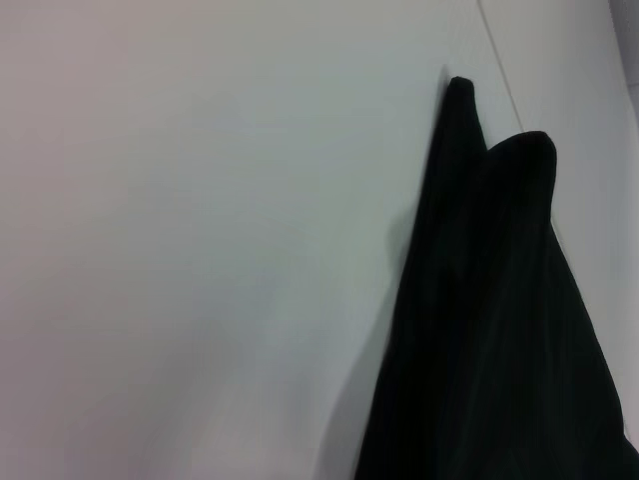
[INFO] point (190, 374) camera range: 15.2 centimetres.
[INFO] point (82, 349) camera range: 12.9 centimetres.
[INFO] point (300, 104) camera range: 20.2 centimetres.
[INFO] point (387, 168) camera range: 25.2 centimetres.
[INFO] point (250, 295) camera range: 17.3 centimetres.
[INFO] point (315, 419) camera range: 19.0 centimetres.
